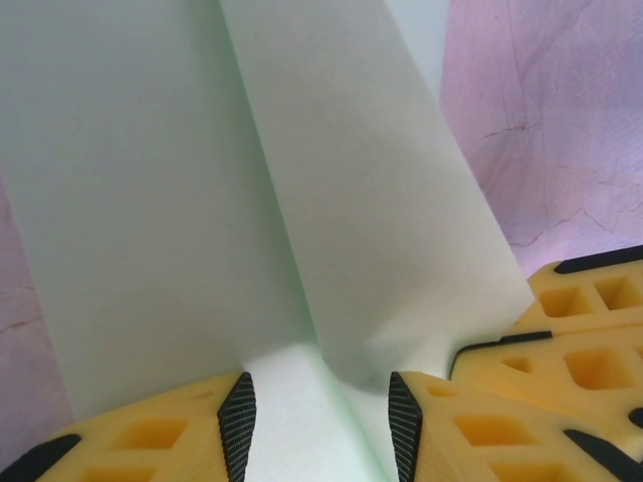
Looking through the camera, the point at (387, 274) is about 3.7 inches away.
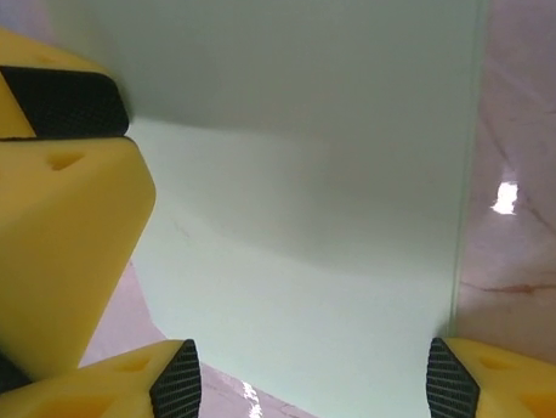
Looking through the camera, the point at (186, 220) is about 4.7 inches away.
